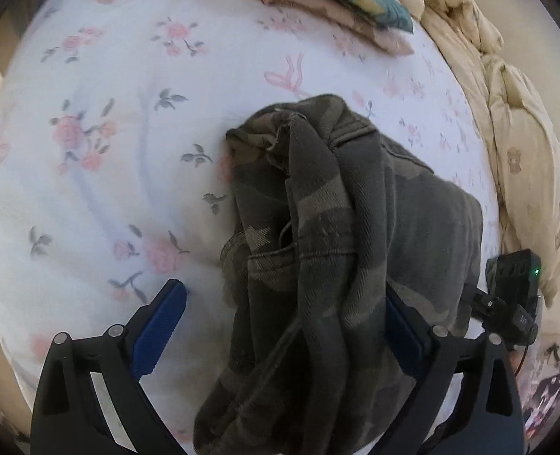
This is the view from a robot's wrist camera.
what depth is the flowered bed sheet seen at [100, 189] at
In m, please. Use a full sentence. In camera coordinates, the flowered bed sheet seen at [100, 189] has a depth of 0.098 m.
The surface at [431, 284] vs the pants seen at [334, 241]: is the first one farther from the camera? yes
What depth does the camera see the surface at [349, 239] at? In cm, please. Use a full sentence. The distance between the lens and the surface at [349, 239] is 8.0 cm.
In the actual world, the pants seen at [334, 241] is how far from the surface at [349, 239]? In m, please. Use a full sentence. From the pants seen at [334, 241] to the surface at [349, 239] it is 0.006 m.
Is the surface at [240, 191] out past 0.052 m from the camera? yes
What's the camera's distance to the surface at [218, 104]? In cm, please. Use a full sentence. The depth of the surface at [218, 104] is 13.5 cm.
